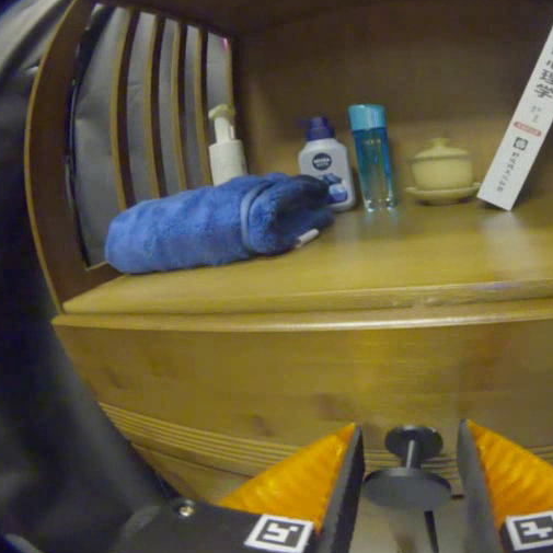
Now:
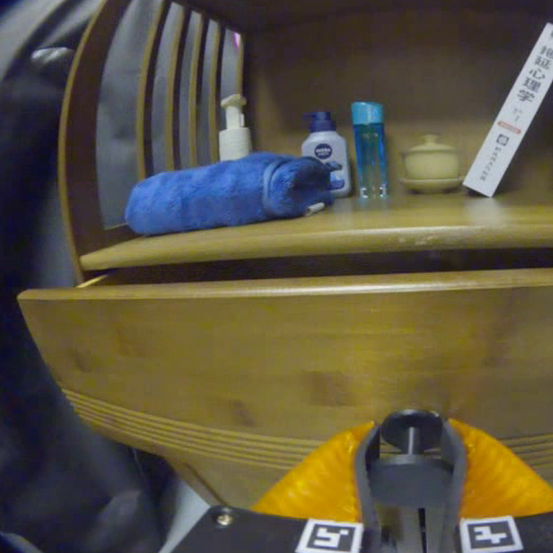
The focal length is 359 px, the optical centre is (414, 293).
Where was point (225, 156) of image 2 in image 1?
[216, 173]
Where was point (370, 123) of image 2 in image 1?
[371, 128]
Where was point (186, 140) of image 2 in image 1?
[171, 158]
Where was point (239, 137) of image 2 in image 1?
[230, 151]
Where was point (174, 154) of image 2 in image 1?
[158, 176]
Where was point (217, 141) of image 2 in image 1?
[207, 156]
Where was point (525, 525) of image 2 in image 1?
on the gripper
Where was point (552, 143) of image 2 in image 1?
out of view
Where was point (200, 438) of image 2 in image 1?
moved
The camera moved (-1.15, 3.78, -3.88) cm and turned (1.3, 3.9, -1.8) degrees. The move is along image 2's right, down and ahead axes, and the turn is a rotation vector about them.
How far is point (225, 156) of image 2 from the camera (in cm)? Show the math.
Match in image 1: (216, 173)
Lens distortion: too large to triangulate
Estimated depth ≈ 39.3 cm
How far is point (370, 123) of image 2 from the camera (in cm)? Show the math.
Match in image 1: (371, 128)
Lens distortion: too large to triangulate
Estimated depth ≈ 39.3 cm
